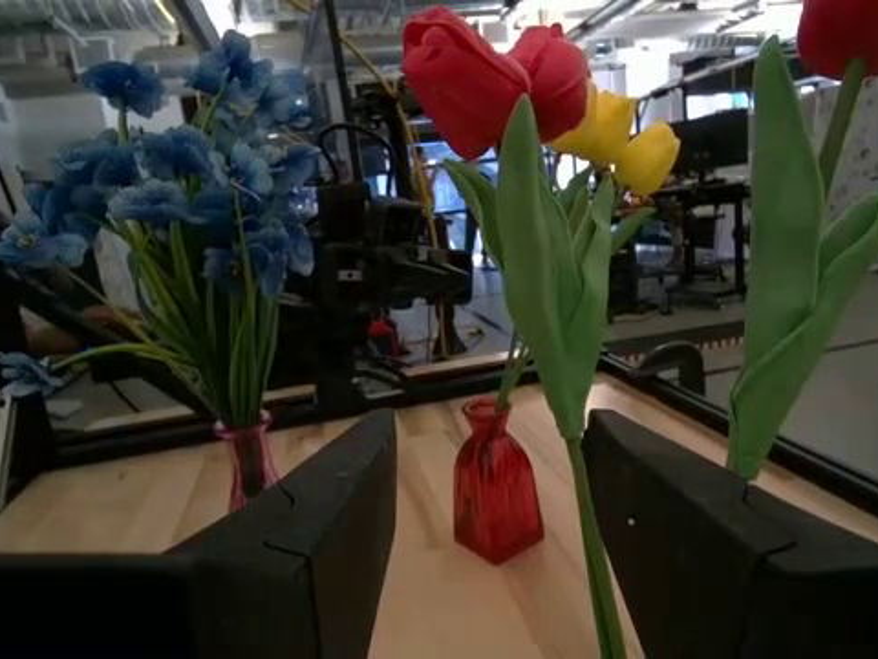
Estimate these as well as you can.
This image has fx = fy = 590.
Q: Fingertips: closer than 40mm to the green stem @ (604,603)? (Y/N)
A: N.
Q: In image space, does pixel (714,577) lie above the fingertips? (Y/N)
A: N.
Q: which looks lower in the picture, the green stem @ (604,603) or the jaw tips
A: The green stem @ (604,603).
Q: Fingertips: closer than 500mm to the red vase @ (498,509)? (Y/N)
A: Y.
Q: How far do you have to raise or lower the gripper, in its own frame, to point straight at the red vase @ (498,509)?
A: Down 206mm.
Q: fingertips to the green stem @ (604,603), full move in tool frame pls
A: Right 37mm, down 77mm, forward 36mm.
